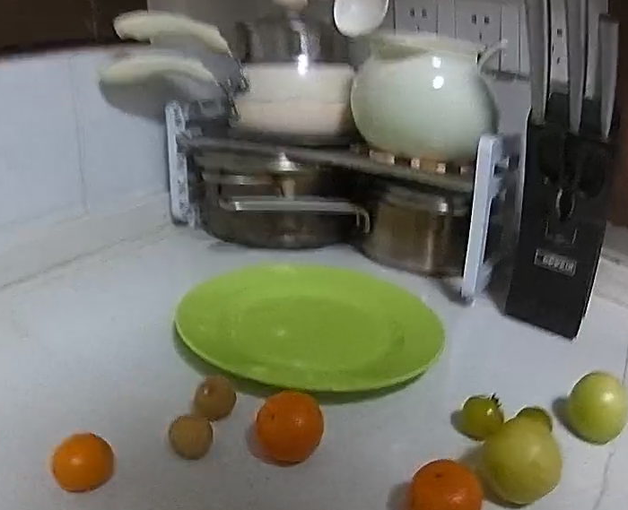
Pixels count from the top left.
Q: Let me know the depth of the black knife block seen at (557, 220).
A: About 49.8 cm from the camera.
Q: Compute the norm of the vector from the spot at (197, 254) to the large yellow-green fruit seen at (520, 461).
A: Just about 44.9 cm.
Q: What's the distance from my viewpoint to the large yellow-green fruit seen at (520, 461)?
A: 27.7 cm from the camera.
Q: Let me know the depth of the pot rack seen at (487, 203).
A: Close to 50.7 cm.
Q: How far away does the green plate seen at (309, 327) sit from the point where this was shot?
A: 46.6 cm from the camera.
